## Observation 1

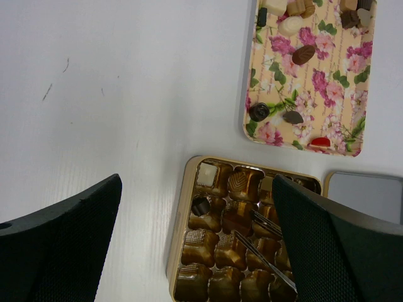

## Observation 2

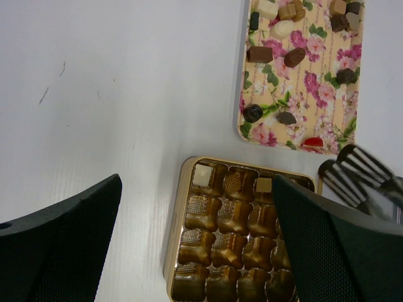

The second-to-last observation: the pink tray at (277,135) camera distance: 375mm.
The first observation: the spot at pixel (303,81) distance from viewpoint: 386mm.
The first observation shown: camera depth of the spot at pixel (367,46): 409mm.
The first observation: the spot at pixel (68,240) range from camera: 89mm.
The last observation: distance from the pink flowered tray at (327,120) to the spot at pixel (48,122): 413mm.
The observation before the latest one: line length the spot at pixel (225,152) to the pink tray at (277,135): 86mm.
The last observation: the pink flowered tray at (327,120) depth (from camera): 409mm.
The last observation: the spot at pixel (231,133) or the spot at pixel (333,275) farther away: The spot at pixel (231,133).
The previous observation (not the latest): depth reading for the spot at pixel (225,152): 357mm.
